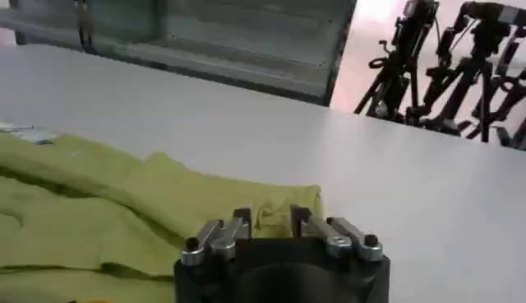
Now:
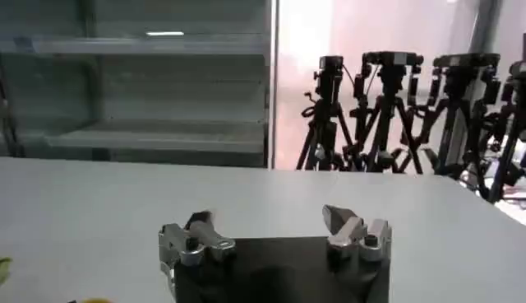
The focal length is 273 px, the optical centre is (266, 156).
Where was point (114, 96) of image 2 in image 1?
[179, 13]
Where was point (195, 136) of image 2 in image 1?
[255, 68]
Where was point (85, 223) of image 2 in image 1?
[174, 125]
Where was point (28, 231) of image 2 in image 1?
[126, 122]
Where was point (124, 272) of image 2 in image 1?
[218, 174]
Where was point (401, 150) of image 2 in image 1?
[470, 123]
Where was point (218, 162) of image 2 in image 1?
hidden
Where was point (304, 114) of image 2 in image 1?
[372, 64]
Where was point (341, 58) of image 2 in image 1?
[437, 3]
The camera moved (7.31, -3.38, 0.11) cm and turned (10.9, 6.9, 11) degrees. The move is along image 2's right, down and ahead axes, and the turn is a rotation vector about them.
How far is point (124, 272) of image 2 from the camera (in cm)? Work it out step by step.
Match in image 1: (218, 174)
Lens distortion: small
With the camera's turn undone = (218, 174) rotated by (-10.9, -6.9, -11) degrees = (191, 241)
Parallax in x = 191 − 124 = 67 px
Pixels from centre = 191 − 266 = -75 px
Depth = (focal length × move right − pixels from centre × move ahead) ÷ parallax = (273 × 7.31 − (-75) × 0.11) ÷ 67 = (1995.63 − (-8.25)) ÷ 67 = 2003.88 ÷ 67 = 29.9 cm
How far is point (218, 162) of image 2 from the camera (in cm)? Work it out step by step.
Match in image 1: hidden, so can't triangulate
Depth ≈ 142.1 cm
